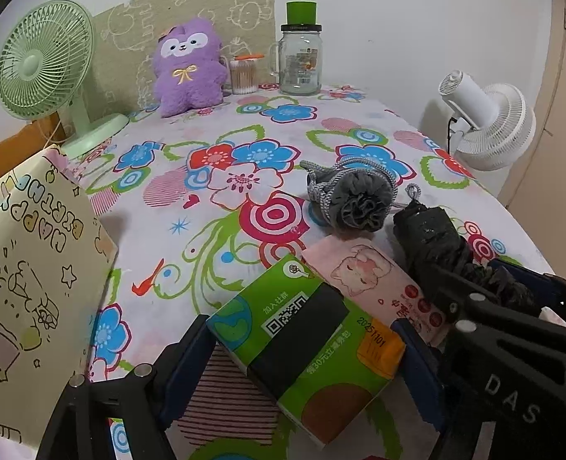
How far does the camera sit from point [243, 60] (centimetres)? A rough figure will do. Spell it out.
Forty centimetres.
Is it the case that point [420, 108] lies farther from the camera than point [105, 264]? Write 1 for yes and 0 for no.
1
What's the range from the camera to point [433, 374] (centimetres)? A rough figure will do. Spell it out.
Six centimetres.
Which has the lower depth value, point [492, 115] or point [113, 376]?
Point [113, 376].
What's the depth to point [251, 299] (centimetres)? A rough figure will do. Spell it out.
Eleven centimetres.
